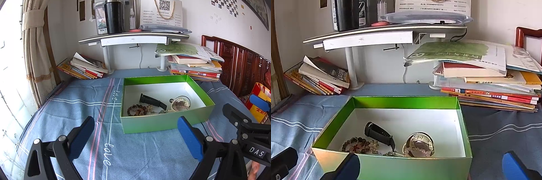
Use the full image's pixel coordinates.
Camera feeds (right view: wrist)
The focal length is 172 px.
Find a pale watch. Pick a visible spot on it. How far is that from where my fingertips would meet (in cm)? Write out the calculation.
Where the fingertips would meet: pixel (433, 151), depth ≈ 12.9 cm
Pale watch: pixel (420, 145), depth ≈ 33.7 cm
Ahead = object depth - fingertip depth = 33.7 - 12.9 = 20.8 cm
Right of the fingertips ≈ -2.4 cm
Down from the fingertips ≈ 4.5 cm
Total distance = sqrt(ahead^2 + right^2 + down^2) = sqrt(20.8^2 + (-2.4)^2 + 4.5^2) = 21.4 cm
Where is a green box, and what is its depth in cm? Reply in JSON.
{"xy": [406, 169], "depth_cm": 25.4}
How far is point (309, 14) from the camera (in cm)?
56.6
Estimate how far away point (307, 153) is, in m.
0.322
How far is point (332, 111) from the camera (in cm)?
49.5
